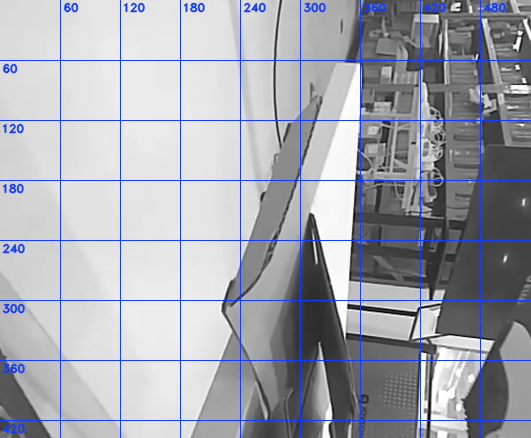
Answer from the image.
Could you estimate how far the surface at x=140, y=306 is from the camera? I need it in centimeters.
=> 128 centimeters
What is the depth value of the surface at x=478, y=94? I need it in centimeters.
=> 409 centimeters
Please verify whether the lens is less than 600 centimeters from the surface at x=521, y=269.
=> Yep
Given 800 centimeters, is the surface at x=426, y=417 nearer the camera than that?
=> Yep
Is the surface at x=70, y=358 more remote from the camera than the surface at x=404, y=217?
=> Nope
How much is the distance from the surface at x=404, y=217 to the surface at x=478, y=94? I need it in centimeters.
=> 195 centimeters
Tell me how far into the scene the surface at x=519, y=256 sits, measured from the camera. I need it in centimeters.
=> 250 centimeters
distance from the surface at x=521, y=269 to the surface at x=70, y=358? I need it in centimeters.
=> 240 centimeters
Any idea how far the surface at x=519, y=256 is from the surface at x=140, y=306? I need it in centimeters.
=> 208 centimeters
